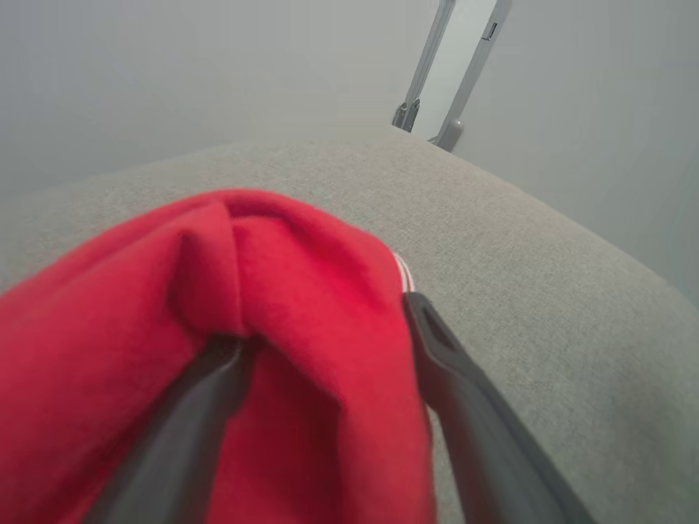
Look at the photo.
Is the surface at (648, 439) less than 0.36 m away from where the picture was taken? Yes
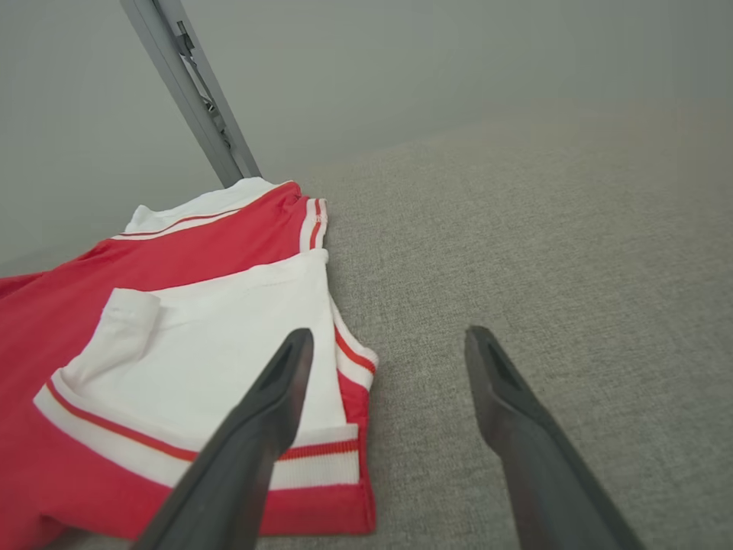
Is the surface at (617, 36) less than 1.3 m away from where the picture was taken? Yes
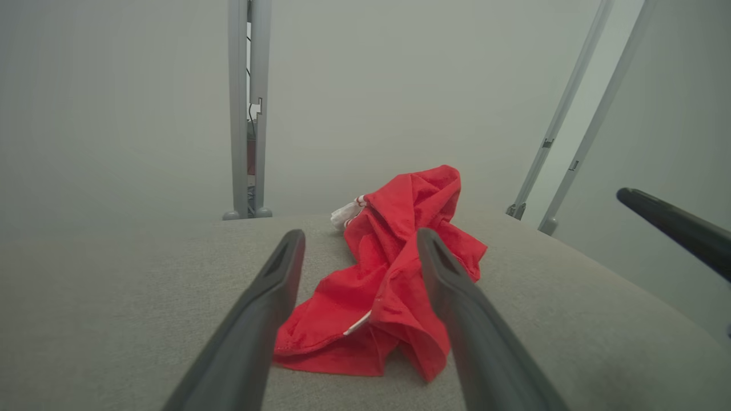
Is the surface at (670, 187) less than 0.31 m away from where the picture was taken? No
